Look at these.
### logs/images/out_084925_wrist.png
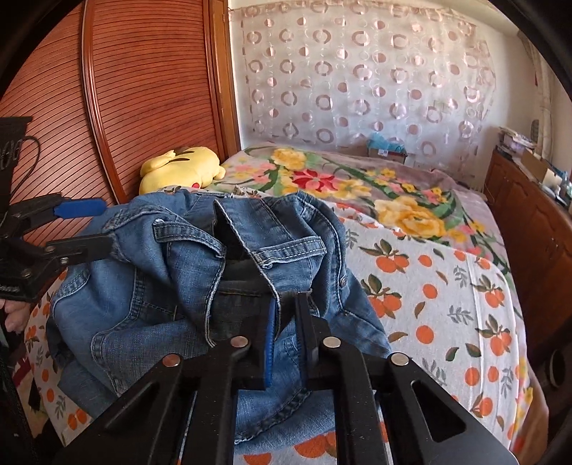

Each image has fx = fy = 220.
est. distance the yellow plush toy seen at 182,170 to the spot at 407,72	67.1 inches
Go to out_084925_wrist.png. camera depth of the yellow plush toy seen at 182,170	37.3 inches
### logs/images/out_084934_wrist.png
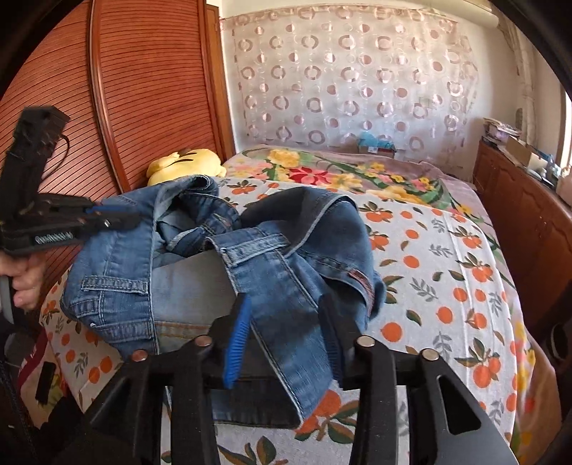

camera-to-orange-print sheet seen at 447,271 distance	12.2 inches
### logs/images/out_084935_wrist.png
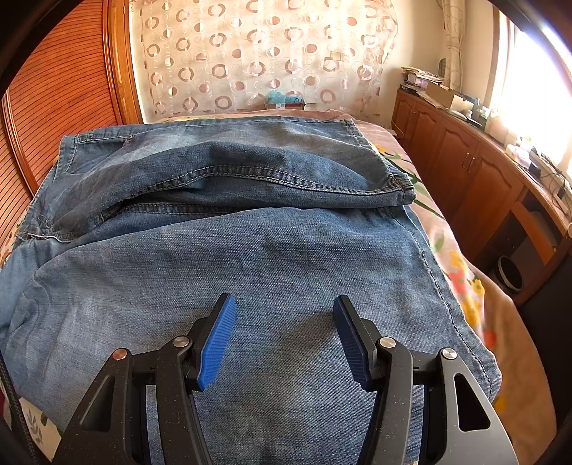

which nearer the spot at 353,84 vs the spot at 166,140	the spot at 166,140
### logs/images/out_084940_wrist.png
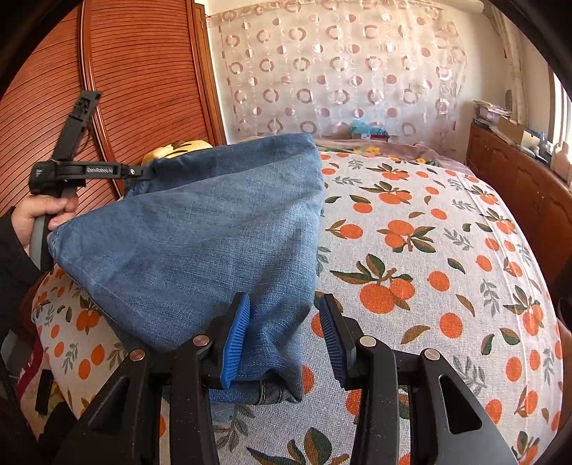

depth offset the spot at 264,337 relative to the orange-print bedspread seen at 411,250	-2.8 inches
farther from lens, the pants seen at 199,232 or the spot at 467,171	the spot at 467,171
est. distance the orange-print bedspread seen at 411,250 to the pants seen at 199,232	7.5 inches
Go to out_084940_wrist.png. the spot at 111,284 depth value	5.4 inches
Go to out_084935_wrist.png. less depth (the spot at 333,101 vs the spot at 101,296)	the spot at 101,296
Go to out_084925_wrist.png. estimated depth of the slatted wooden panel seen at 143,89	27.8 inches
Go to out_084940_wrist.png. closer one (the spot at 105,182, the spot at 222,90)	the spot at 105,182
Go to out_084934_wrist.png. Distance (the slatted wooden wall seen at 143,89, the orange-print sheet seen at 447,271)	55.6 inches
